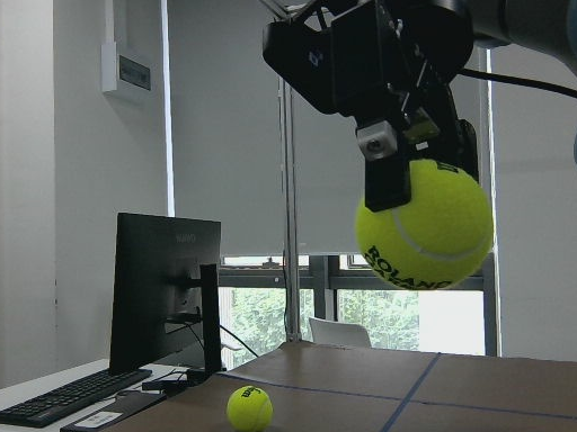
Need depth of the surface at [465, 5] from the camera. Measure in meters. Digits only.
0.32

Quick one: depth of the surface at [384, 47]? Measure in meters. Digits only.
0.25

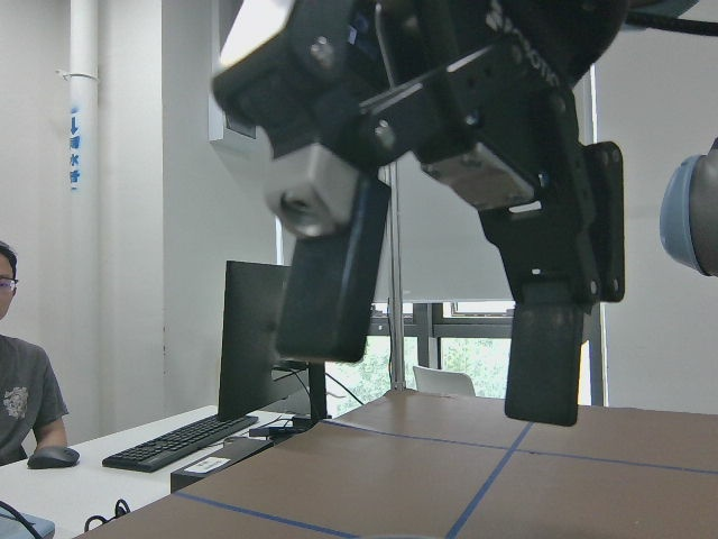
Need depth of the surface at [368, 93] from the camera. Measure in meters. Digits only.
0.12

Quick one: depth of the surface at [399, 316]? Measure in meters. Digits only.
1.43

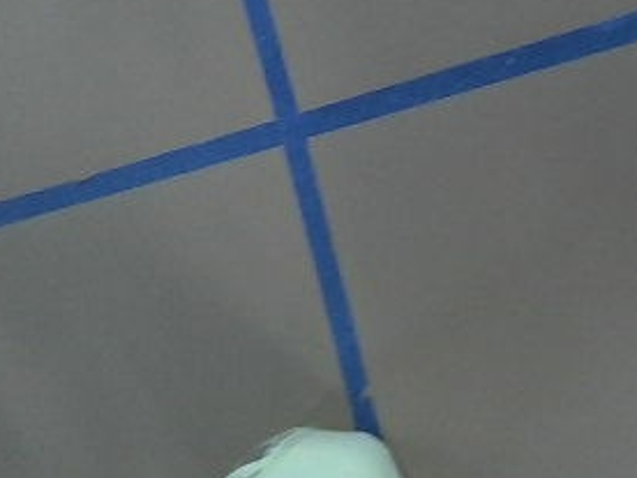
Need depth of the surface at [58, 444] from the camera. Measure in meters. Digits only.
0.47

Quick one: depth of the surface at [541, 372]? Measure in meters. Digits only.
0.39

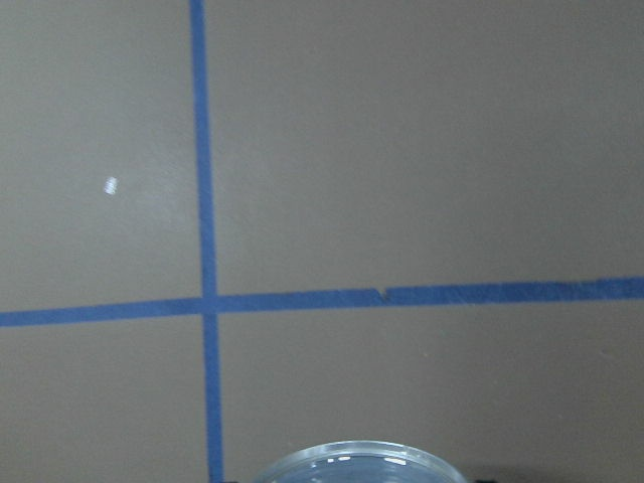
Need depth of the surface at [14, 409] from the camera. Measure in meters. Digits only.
0.31

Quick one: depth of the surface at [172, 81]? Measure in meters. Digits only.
0.30

